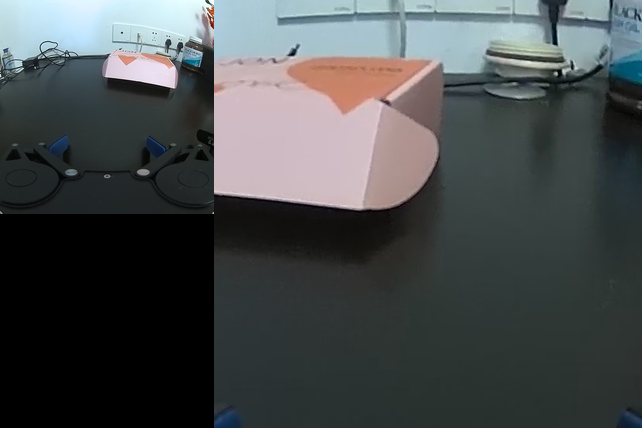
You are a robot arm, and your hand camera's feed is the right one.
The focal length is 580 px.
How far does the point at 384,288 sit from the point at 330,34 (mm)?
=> My estimate is 438 mm.
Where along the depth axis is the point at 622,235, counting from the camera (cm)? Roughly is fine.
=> Its depth is about 29 cm.
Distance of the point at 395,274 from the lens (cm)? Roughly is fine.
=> Somewhere near 25 cm.
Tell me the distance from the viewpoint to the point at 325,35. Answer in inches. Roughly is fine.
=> About 24 in from the camera.
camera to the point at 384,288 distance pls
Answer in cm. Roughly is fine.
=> Maybe 24 cm.
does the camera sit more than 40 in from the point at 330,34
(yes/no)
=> No.
